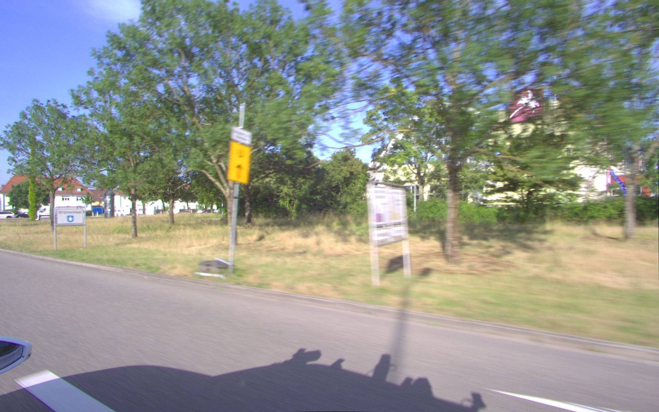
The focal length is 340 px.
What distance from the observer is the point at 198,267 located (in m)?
8.48

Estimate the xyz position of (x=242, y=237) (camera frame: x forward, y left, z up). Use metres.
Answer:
(17.13, 4.46, -1.20)

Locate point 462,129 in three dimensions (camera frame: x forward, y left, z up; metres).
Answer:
(7.96, -3.12, 1.87)

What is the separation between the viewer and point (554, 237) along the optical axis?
42.7ft

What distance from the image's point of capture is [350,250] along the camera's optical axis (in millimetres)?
12388

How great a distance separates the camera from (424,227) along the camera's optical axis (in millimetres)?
19119

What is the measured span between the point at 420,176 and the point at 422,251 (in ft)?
61.4

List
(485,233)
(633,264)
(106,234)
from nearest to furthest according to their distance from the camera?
(633,264), (485,233), (106,234)

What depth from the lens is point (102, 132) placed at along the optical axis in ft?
55.0

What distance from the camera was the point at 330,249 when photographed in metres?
12.3

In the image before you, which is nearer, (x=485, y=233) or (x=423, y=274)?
(x=423, y=274)

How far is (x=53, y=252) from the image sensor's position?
12110 mm

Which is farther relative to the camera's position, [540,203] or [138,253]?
[540,203]

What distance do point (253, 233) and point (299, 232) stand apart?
2.74 m

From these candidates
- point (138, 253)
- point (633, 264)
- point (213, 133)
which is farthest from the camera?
point (138, 253)

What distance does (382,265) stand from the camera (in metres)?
9.37

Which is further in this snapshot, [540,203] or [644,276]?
[540,203]

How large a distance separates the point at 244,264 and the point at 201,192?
22.0 metres

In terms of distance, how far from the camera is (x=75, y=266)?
977 centimetres

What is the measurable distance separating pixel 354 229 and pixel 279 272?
39.3 feet

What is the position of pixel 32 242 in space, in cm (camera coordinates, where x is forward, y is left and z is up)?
(1462, 1290, -128)

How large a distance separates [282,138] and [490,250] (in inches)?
307

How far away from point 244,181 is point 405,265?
488 cm
